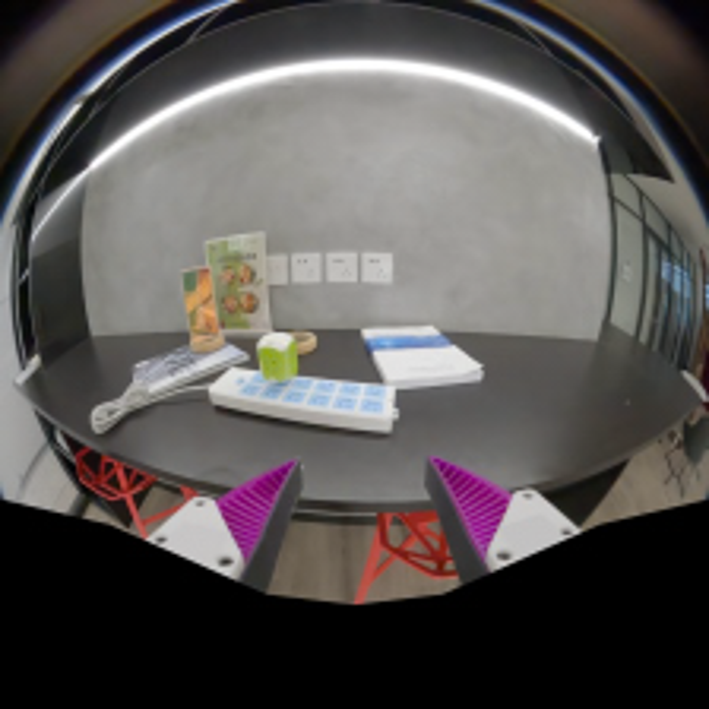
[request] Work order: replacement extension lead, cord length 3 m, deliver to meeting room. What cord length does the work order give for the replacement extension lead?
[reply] 3 m
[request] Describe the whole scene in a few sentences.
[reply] A dark table with a curved front edge stands against a grey wall that has a row of white socket plates. On it are a white multi-outlet strip with a coiled cord, a small green and white block, a stack of white papers and some printed stands. Two purple-ribbed gripper fingers reach in from below, and red chairs show under the table.
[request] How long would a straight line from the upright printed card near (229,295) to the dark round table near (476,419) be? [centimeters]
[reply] Roughly 73.4 cm in a straight line.
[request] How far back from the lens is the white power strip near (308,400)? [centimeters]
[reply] I'd say 43.5 cm.
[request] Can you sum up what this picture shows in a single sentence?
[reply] A gripper with two fingers faces a dark table holding a power strip, papers and printed displays in front of a grey wall.
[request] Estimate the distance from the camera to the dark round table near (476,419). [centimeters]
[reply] Depth: 42.9 cm.
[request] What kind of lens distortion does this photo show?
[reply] Strong fisheye curvature
